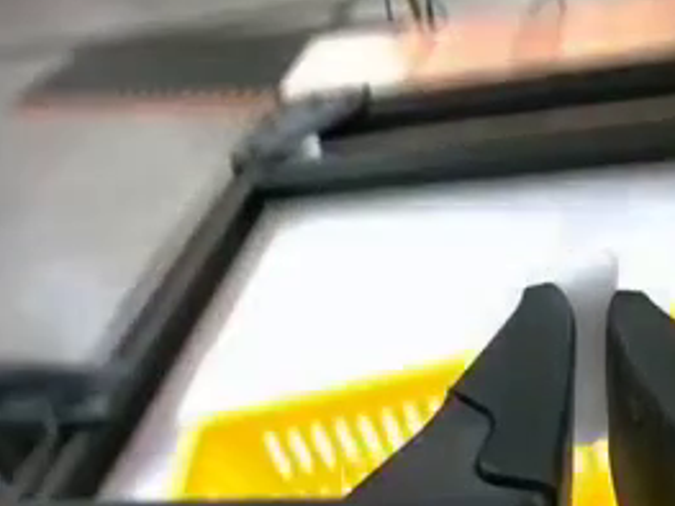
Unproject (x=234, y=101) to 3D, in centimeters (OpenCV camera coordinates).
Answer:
(-29.3, -45.1, 254.4)

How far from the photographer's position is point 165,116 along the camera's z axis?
8.590 feet

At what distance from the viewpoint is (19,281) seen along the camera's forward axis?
221.4cm

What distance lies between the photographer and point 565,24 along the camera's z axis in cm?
45.5

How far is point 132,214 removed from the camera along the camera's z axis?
2.263 meters

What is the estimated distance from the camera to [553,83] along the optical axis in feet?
1.316

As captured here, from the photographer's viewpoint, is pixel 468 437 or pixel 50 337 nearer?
pixel 468 437

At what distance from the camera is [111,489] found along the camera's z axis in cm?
33.1

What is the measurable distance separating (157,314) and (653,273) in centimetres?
20.7

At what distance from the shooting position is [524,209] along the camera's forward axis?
1.166 ft

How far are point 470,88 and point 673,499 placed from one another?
37.8 centimetres

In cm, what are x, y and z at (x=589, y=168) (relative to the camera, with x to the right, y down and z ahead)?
(11.2, -3.7, 35.8)

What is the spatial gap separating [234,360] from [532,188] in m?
0.145

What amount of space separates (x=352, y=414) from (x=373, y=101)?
9.46 inches

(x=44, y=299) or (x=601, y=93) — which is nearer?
(x=601, y=93)

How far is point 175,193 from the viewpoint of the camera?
7.374ft

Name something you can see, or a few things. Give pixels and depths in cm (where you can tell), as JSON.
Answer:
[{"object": "tiny white trinket", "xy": [581, 270]}, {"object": "yellow basket", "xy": [327, 445], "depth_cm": 25.3}]

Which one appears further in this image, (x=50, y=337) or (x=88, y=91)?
(x=88, y=91)
